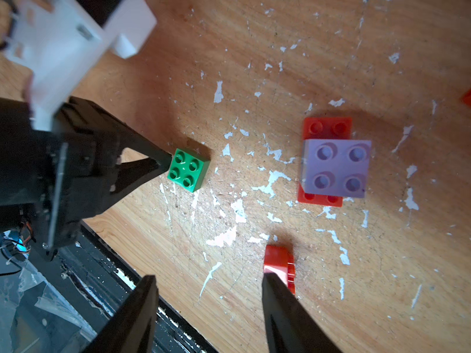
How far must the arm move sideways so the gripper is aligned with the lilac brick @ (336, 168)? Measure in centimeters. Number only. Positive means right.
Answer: 7.4
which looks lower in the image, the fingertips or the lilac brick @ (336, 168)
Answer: the fingertips
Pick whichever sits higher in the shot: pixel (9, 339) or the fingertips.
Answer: the fingertips
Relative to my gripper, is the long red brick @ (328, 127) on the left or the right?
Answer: right
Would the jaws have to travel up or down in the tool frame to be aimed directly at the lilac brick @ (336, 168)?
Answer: up
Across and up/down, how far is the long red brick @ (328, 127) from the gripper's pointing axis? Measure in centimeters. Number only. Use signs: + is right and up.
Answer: [8.8, 5.0]
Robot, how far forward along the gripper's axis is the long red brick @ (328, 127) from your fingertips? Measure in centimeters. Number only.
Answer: 8.6
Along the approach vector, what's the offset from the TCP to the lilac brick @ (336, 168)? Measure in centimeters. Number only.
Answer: 4.3
